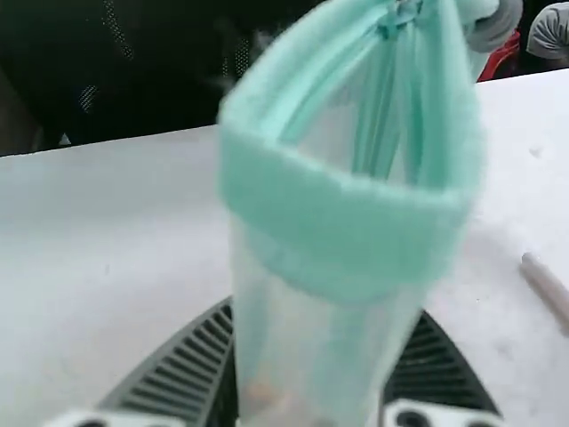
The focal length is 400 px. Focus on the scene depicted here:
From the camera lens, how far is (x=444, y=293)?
11.29 inches

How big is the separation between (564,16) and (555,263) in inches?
42.58

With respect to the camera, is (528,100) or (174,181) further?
(528,100)

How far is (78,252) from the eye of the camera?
1.045ft

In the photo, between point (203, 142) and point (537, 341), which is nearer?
point (537, 341)

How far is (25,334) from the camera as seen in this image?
0.264m

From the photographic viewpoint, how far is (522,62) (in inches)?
47.58

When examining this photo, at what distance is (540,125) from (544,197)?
14.0 cm

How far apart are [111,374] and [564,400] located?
0.265m

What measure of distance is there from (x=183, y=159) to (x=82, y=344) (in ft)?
0.694

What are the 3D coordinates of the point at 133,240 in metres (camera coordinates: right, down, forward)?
(-0.123, 0.021, 0.329)

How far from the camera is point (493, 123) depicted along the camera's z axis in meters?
0.467

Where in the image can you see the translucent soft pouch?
[347,214]

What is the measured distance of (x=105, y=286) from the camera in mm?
293

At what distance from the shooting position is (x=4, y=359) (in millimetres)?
250

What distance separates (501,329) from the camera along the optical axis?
0.866 feet

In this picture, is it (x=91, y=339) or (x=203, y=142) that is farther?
(x=203, y=142)

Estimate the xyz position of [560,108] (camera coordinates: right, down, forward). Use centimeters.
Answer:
(33.8, -13.1, 49.2)
